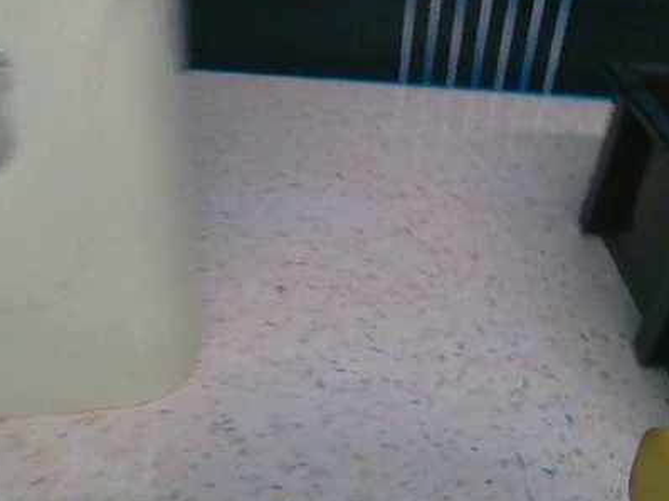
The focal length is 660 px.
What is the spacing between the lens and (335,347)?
0.265 metres

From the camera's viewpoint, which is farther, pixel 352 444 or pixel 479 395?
pixel 479 395

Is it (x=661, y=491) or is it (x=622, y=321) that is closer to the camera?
(x=661, y=491)

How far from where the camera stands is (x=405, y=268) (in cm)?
30.9

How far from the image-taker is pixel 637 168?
291 millimetres

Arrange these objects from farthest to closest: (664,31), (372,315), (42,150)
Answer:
(664,31)
(372,315)
(42,150)

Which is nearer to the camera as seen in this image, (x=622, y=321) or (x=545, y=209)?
(x=622, y=321)

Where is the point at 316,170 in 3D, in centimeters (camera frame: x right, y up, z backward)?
(-1.1, 4.7, -38.0)

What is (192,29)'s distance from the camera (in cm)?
51.9

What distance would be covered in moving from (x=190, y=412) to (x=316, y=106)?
0.272 m

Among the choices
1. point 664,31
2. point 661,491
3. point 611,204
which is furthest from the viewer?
point 664,31

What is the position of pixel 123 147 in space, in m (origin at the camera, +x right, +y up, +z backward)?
(-0.059, 0.029, -0.178)

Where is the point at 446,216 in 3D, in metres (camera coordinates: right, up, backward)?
(0.058, 0.018, -0.346)

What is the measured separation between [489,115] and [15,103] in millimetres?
349

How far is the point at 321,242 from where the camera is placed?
1.058 feet

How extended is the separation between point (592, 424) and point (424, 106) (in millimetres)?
273

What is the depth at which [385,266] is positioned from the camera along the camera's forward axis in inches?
12.18

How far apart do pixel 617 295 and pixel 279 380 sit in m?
0.158

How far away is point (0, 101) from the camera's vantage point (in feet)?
0.522

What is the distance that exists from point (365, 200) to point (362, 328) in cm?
10.1

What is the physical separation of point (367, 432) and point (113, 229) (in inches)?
4.40

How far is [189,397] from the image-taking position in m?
0.241

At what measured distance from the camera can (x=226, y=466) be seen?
0.219 meters
